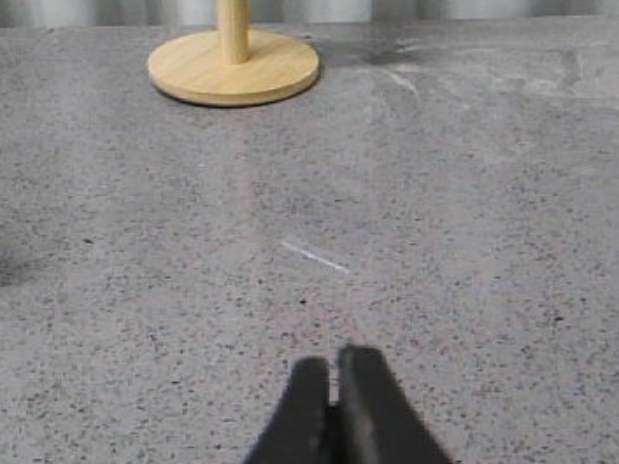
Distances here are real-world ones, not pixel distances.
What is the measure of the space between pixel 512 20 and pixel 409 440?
2.321 feet

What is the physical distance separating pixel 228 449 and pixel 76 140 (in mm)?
293

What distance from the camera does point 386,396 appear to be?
0.328ft

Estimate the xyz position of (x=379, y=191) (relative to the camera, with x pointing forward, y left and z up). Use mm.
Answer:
(485, -40, 23)

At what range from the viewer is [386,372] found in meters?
0.105

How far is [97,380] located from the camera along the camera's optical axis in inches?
14.02

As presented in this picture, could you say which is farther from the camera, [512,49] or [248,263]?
[512,49]

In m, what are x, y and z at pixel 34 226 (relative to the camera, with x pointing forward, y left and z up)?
(0.463, 0.146, 0.003)

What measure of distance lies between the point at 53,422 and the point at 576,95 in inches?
16.49

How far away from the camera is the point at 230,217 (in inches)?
18.29

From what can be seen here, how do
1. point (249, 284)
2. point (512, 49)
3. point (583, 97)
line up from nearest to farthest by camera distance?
point (249, 284)
point (583, 97)
point (512, 49)

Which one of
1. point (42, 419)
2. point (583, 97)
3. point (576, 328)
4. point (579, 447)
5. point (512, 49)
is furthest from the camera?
point (512, 49)

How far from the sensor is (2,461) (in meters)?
0.320

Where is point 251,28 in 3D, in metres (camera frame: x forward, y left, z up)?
(0.753, 0.051, 0.179)

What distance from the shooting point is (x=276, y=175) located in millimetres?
505

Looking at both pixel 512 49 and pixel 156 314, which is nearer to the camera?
pixel 156 314

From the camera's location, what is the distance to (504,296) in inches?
15.62

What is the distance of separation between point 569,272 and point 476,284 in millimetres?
46

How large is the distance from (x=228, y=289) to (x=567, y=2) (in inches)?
20.34

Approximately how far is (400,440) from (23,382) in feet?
0.975

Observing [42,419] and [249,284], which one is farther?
[249,284]

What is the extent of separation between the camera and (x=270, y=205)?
0.474 m

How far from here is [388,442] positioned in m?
0.089
